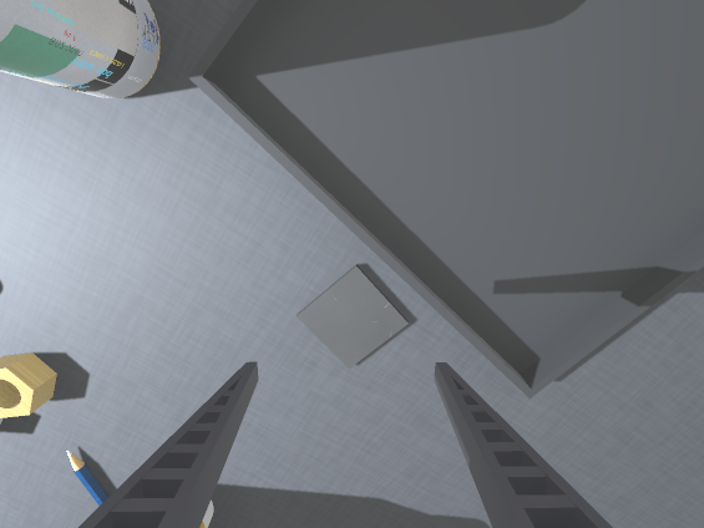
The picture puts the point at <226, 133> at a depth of 17.7 cm.
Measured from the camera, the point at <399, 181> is 17.9 cm away.
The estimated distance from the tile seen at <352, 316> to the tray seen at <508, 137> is 12.3 cm.
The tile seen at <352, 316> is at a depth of 19.9 cm.
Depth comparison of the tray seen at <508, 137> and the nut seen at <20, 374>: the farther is the nut.
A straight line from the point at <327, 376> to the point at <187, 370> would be 8.6 cm long.
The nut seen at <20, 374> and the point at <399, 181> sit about 23.9 cm from each other.
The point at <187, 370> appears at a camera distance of 21.4 cm.
